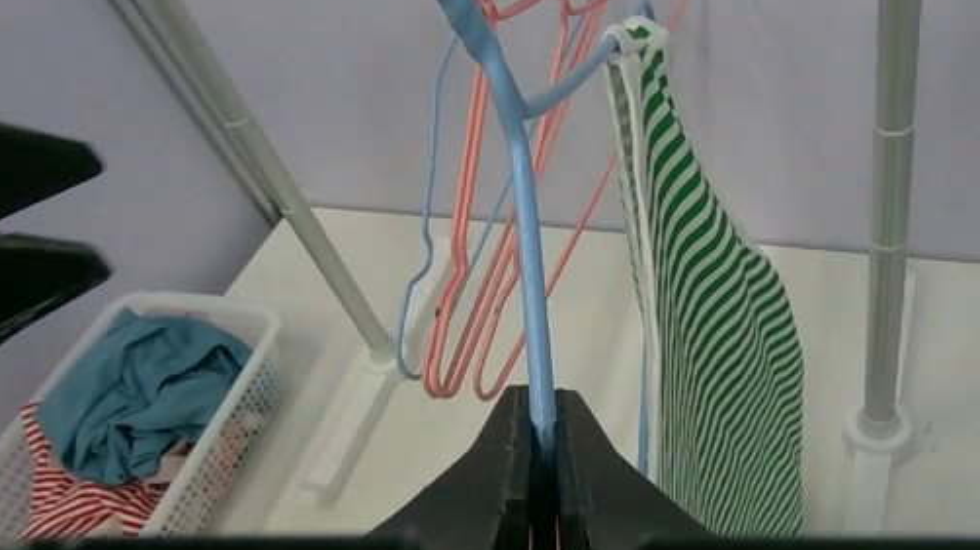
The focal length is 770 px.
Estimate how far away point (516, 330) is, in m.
0.864
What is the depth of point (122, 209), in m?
0.935
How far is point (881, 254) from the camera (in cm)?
49.2
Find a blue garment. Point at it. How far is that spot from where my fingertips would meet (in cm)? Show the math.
Where the fingertips would meet: at (543, 404), depth ≈ 14.9 cm
Blue garment: at (151, 383), depth ≈ 77.9 cm
Forward = object depth − fingertip depth = 77.9 − 14.9 = 63.0 cm
Right of the fingertips ≈ -40.9 cm
Down from the fingertips ≈ 6.1 cm
Distance = √(forward² + right² + down²) = √(63.0² + (-40.9)² + 6.1²) = 75.4 cm
